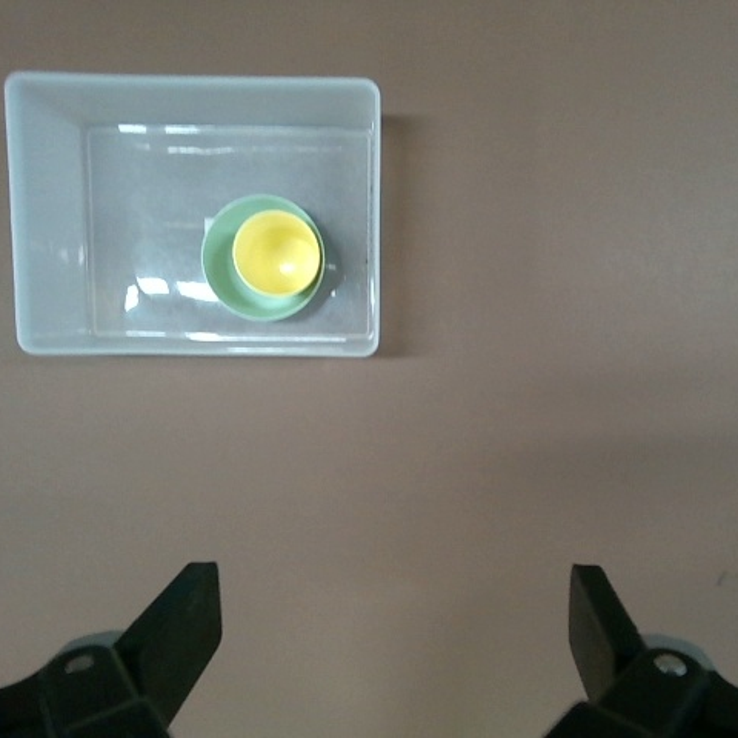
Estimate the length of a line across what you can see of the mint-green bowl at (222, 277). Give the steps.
Physical size ≈ 12.2 cm
Edges: (263, 194), (263, 320)
Apparent size = 320 − 194 = 126 px
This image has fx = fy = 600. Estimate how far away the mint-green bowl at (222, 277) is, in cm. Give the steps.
Depth = focal length × physical size / apparent size = 600 × 12.2 / 126 = 58.1 cm
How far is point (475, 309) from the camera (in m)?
0.629
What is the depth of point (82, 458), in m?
0.628
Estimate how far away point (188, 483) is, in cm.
63.3
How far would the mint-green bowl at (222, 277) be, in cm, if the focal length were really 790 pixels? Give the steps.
Depth = focal length × physical size / apparent size = 790 × 12.2 / 126 = 76.5 cm
